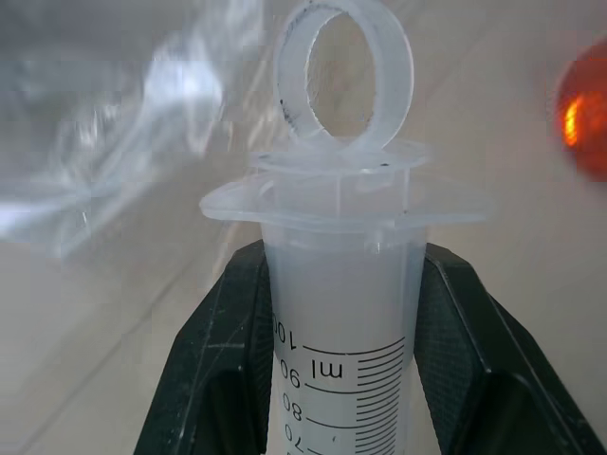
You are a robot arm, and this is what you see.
- Depth reading at the spot at <409, 284> in inches? Answer in a sentence.
- The depth of the spot at <409, 284> is 3.1 inches.
- Looking at this photo, what's the depth of the spot at <465, 53> in inches? Answer in a sentence.
- The distance from the camera to the spot at <465, 53> is 7.6 inches.
- Less than 5.2 inches from the camera: is that where the spot at <422, 269> is?
- yes
- Who is nearer to the camera, the spot at <211, 100> or the spot at <382, 247>? Answer in a sentence.
- Weighing the spot at <211, 100> against the spot at <382, 247> for camera distance, the nearer is the spot at <382, 247>.
- The spot at <422, 269> and the spot at <409, 284>: distance in inches? Answer in a sentence.
- distance from the spot at <422, 269> to the spot at <409, 284> is roughly 0.2 inches
